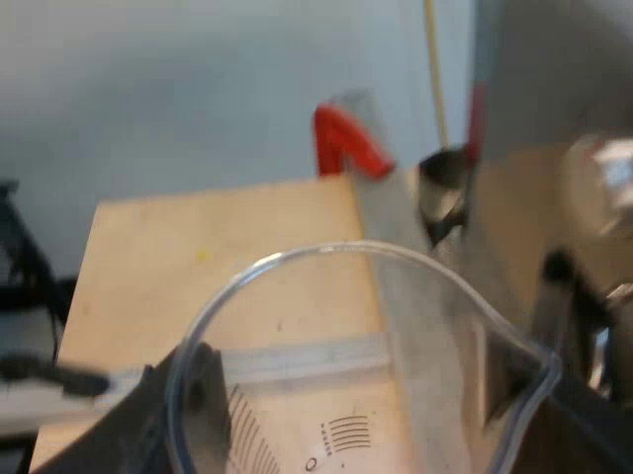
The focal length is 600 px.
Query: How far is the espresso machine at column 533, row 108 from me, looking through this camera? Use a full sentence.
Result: In this image, the depth of the espresso machine at column 533, row 108 is roughly 27.9cm.
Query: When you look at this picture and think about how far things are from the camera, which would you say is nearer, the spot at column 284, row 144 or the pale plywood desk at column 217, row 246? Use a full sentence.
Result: Between the pale plywood desk at column 217, row 246 and the spot at column 284, row 144, the nearer to the camera turns out to be the pale plywood desk at column 217, row 246.
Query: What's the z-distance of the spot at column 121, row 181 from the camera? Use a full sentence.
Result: The camera sees the spot at column 121, row 181 at a depth of 121.7cm.
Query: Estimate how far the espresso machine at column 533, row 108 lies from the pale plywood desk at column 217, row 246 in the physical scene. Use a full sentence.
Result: The direct distance between the pale plywood desk at column 217, row 246 and the espresso machine at column 533, row 108 works out to 40.1cm.
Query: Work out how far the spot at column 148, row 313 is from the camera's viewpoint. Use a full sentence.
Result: The range from the camera to the spot at column 148, row 313 is 55.8cm.
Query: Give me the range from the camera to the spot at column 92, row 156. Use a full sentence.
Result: In camera coordinates, the spot at column 92, row 156 has a depth of 117.1cm.
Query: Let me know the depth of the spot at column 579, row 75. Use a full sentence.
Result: Along the camera's viewing axis, the spot at column 579, row 75 is 23.3cm out.
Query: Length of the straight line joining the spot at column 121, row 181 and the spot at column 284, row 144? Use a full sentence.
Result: The vector from the spot at column 121, row 181 to the spot at column 284, row 144 has a length of 33.8cm.
